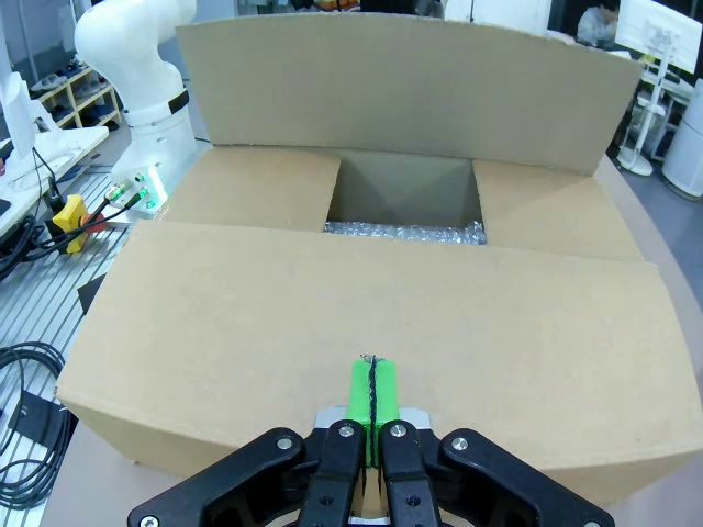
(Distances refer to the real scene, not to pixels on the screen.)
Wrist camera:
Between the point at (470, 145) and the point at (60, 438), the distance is 0.532 meters.
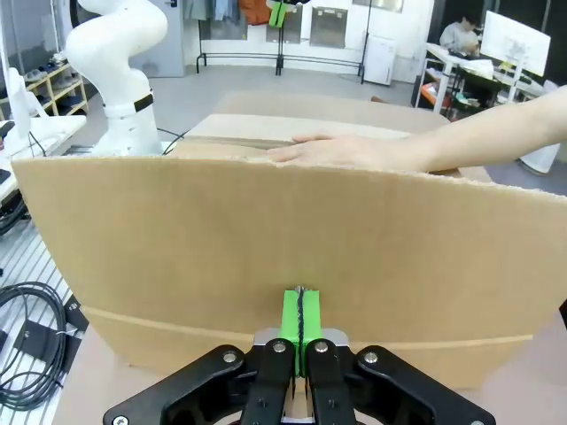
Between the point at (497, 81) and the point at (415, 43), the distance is 1.745 meters.
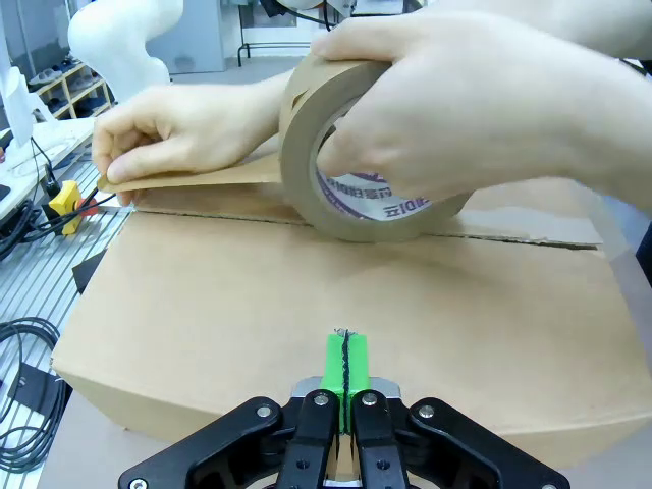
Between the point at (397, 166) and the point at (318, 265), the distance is 0.077 meters.
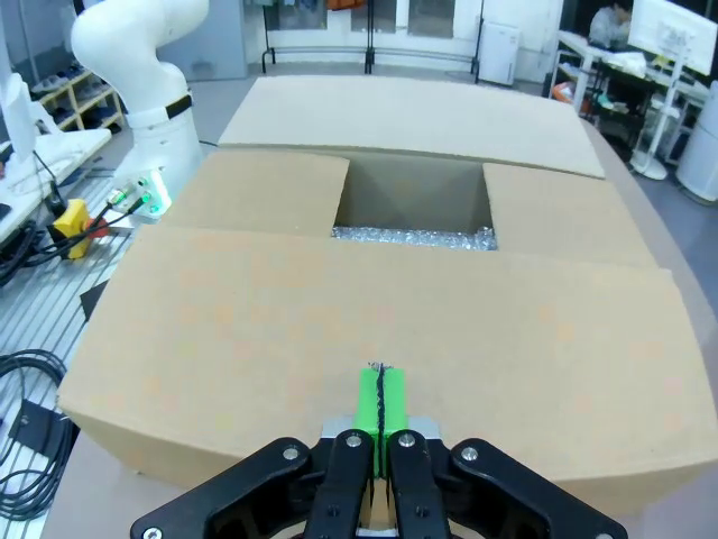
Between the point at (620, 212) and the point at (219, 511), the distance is 0.322 meters.
